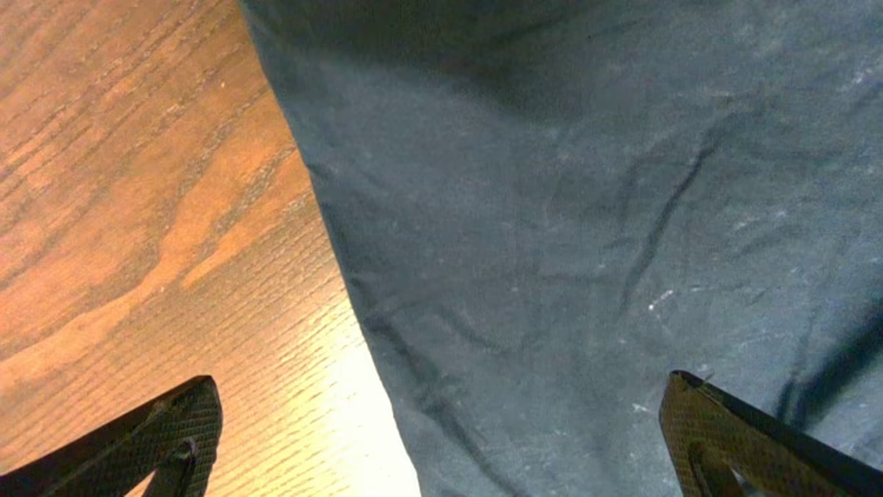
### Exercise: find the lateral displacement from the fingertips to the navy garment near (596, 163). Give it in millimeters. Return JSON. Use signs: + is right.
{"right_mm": 60}

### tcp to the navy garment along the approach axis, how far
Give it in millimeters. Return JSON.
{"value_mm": 95}

